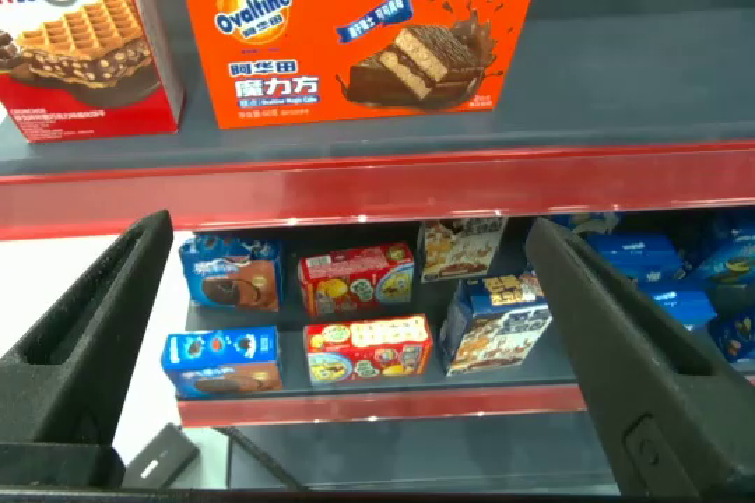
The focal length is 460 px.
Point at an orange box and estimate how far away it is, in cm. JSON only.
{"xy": [311, 62], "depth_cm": 24.3}
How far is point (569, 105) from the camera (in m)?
0.268
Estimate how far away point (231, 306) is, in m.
0.545
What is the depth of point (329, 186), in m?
0.267
